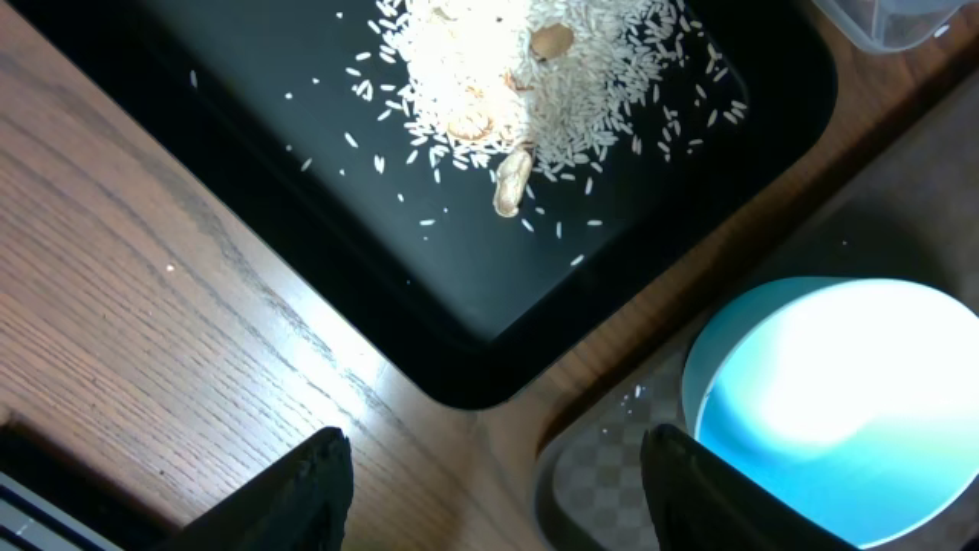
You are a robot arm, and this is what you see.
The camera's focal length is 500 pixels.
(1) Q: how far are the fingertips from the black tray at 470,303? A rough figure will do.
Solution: 5 inches.
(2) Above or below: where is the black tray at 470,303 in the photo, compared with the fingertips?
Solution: Above.
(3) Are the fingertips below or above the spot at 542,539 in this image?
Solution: Above.
